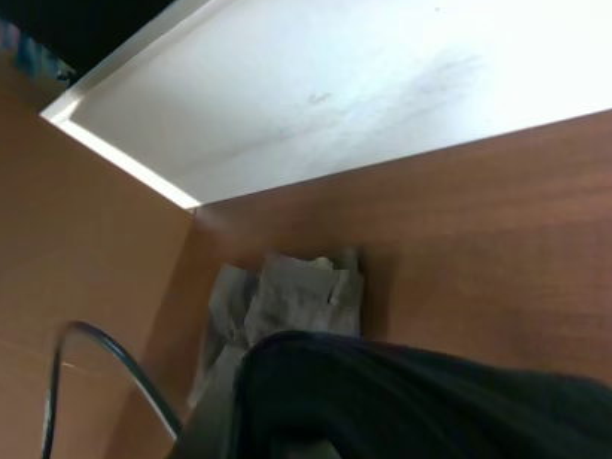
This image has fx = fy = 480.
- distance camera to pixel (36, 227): 856 mm.
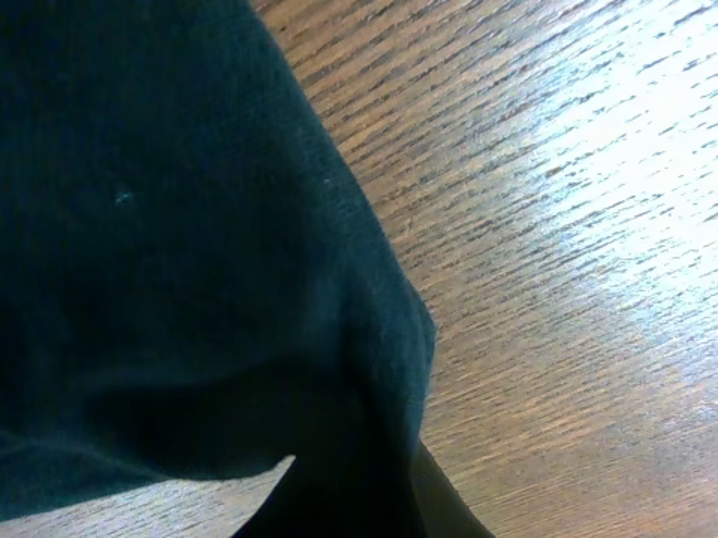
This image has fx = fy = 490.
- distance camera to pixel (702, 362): 103 mm.
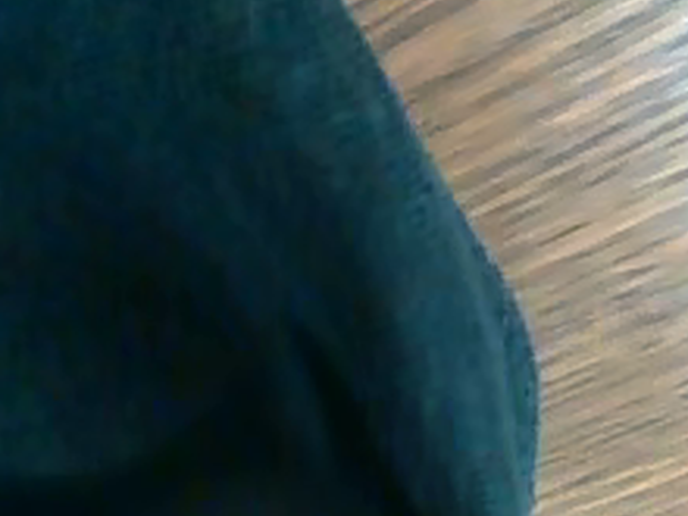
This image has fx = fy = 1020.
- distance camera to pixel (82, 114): 77 mm.
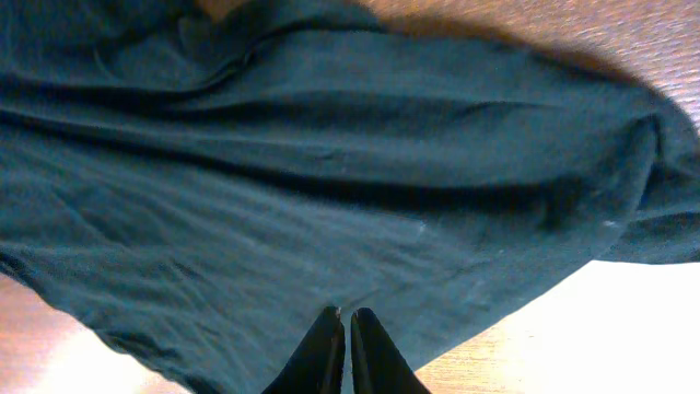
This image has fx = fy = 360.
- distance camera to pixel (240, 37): 165 mm.
